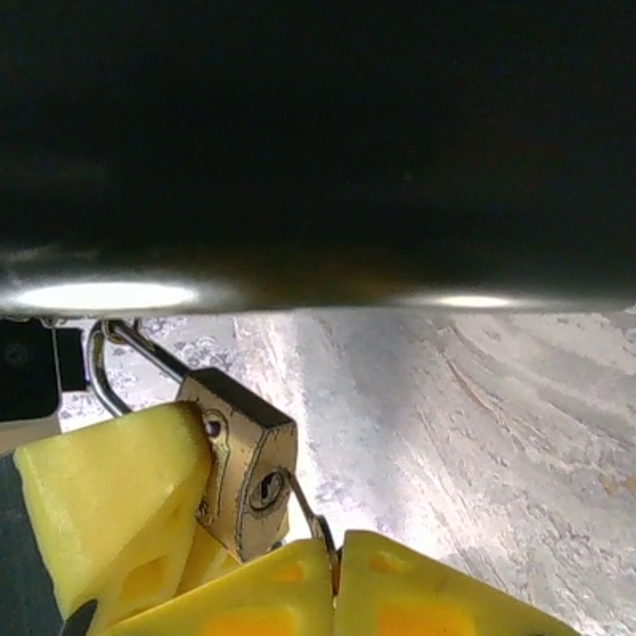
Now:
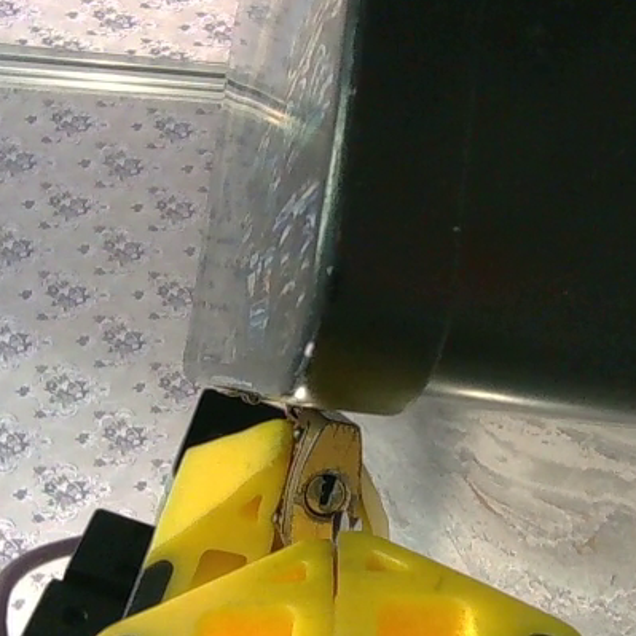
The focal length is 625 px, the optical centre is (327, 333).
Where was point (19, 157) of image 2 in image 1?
out of view
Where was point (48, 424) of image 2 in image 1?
out of view
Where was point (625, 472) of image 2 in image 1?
out of view
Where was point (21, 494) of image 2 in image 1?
out of view
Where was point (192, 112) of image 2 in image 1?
out of view
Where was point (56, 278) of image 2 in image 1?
out of view
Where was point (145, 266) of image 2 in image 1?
hidden
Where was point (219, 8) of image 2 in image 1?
out of view
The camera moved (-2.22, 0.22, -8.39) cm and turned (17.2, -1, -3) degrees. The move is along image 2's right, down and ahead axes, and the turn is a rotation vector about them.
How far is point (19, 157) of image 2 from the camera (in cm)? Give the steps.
Match in image 1: out of view, so can't triangulate
Estimated depth ≈ 77.2 cm
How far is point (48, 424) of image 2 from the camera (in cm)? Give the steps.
Match in image 1: out of view, so can't triangulate
Estimated depth ≈ 71.2 cm
